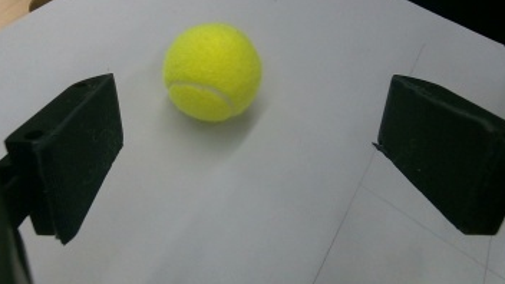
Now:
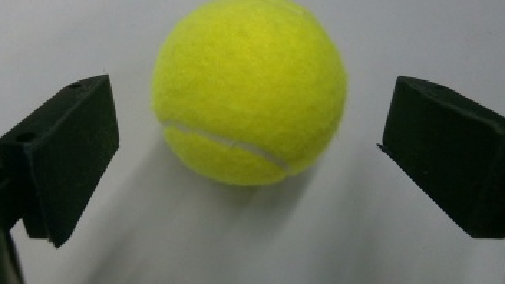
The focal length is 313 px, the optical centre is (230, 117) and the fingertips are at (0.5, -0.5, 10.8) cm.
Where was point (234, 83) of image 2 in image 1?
[203, 59]
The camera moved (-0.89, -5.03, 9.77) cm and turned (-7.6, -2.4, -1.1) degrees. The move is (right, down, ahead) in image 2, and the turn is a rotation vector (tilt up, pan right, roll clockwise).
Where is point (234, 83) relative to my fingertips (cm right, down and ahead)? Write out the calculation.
Match in image 1: (203, 59)
Lens distortion: small
Without the rotation = (203, 59) rotated by (7.6, 2.4, 1.1) degrees = (217, 15)
Shift in y = 15 - 83 = -68 px
Pixels from centre = 15 - 117 = -102 px
Depth = (focal length × move down - pixels from centre × move ahead) / shift = (313 × (-5.03) - (-102) × 9.77) / (-68) = (-1574.39 - (-996.54)) / (-68) = -577.85 / (-68) = 8.5 cm
Right of the camera = (x - centre x) × depth / focal length = (234 - 230) × 8.5 / 313 = 0.1 cm
Down from the camera = (y - centre y) × depth / focal length = (83 - 117) × 8.5 / 313 = -0.9 cm
Offset = (right, down, depth) - fingertips = (0.1, -0.9, 8.5) - (0.5, -0.5, 10.8) = (-0.4, -0.4, -2.3) cm
Between the fingers? maybe
